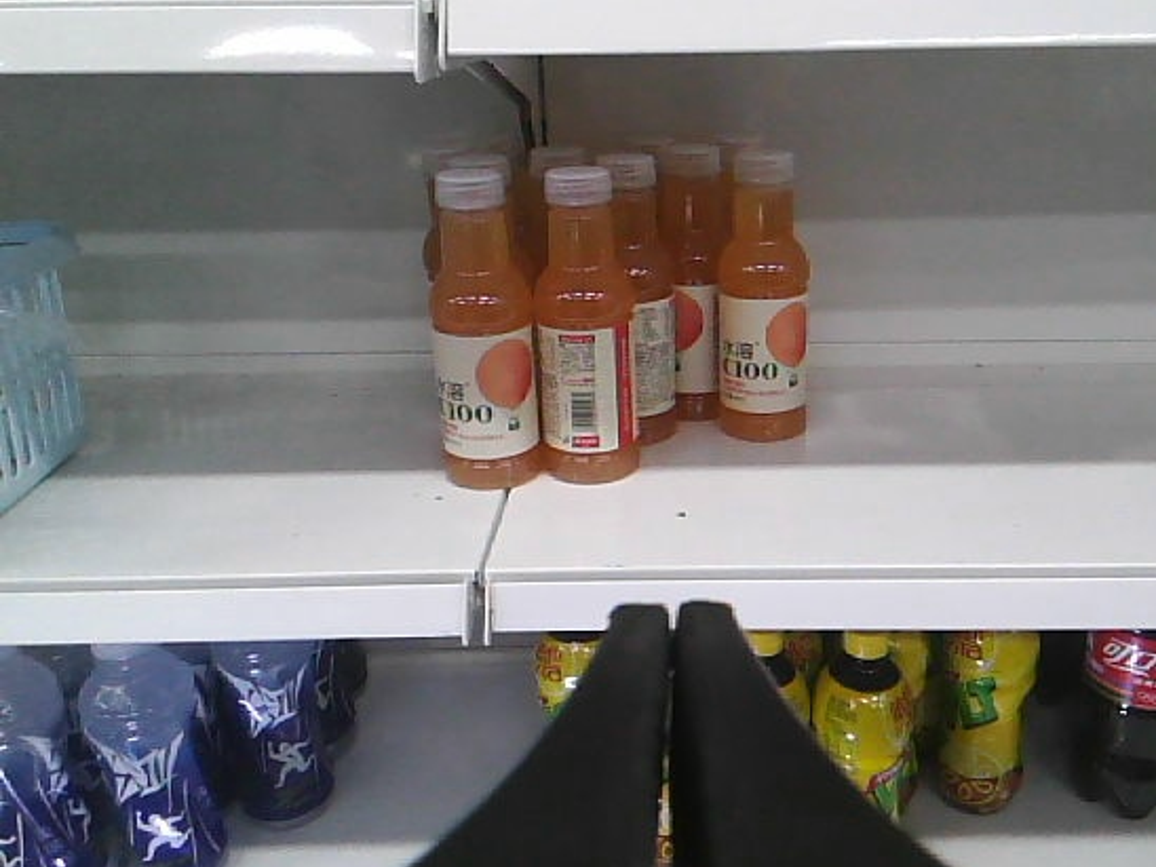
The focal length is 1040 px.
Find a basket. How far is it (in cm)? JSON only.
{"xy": [39, 389], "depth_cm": 66.9}
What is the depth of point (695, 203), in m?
0.73
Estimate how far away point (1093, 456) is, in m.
0.70
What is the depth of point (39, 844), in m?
0.71
